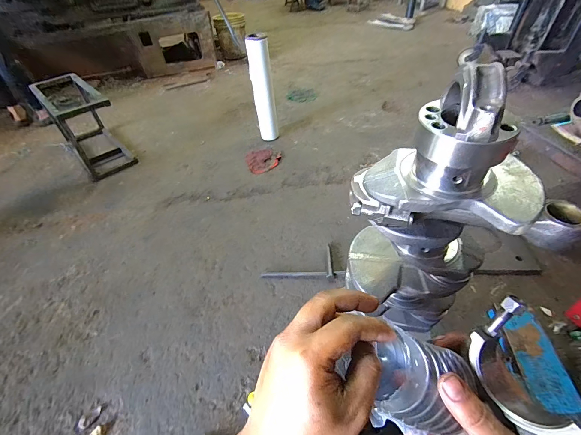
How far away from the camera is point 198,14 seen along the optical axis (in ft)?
7.72

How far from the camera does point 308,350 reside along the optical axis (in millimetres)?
197

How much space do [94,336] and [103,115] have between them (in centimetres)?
161.1

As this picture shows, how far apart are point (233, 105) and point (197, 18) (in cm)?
103.4

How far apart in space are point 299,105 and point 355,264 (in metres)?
1.69

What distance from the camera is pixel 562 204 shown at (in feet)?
0.92

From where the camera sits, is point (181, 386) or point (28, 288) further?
point (28, 288)

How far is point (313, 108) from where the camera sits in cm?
190.1

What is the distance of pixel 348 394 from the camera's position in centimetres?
20.0

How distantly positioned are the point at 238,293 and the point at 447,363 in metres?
0.83

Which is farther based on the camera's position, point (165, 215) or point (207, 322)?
point (165, 215)

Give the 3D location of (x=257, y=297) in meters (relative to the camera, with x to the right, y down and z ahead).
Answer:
(-0.112, 0.267, 0.966)

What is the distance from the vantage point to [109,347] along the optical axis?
873mm

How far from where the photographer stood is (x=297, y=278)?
0.99 m

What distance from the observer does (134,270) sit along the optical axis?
1.07 metres

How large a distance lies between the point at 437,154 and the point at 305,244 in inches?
34.40

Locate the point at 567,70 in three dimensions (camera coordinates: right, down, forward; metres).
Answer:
(1.630, -0.866, 1.704)

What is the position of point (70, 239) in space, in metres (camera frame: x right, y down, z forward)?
(-0.904, 0.092, 1.184)

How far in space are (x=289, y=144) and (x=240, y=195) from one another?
0.46 meters

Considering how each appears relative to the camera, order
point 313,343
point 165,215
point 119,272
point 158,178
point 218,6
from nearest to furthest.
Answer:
point 313,343 < point 119,272 < point 165,215 < point 158,178 < point 218,6

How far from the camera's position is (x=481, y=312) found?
2.941 ft

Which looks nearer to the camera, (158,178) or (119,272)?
(119,272)

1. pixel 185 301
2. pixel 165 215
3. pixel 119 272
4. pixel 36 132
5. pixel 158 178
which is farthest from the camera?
pixel 36 132
